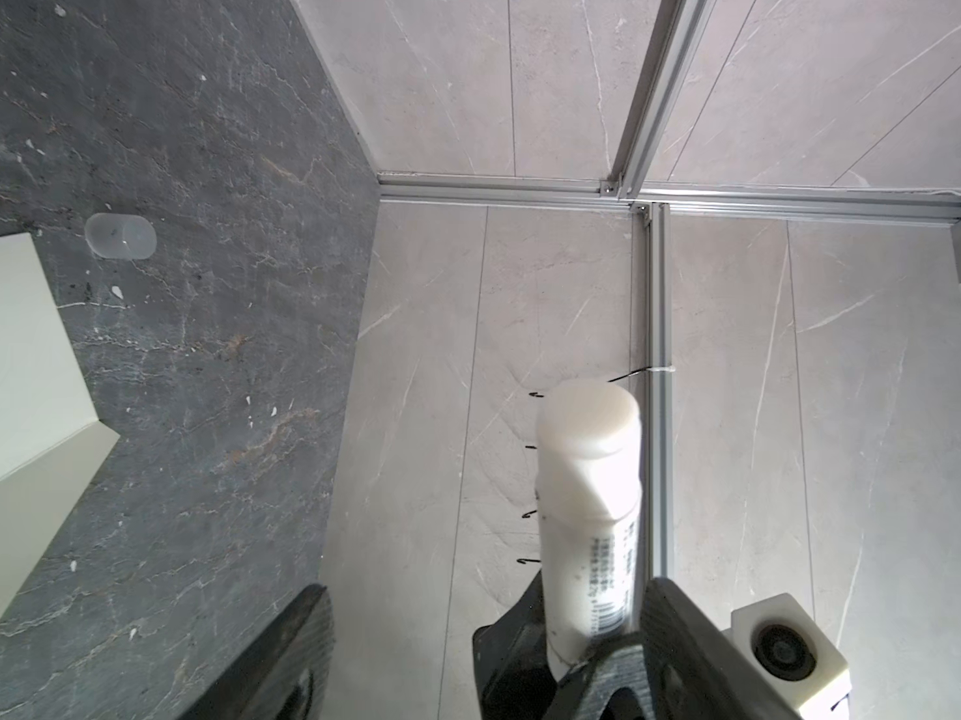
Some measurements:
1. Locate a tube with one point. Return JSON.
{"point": [588, 506]}
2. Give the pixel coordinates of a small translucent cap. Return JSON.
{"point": [121, 236]}
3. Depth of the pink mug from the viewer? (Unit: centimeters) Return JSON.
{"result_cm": null}
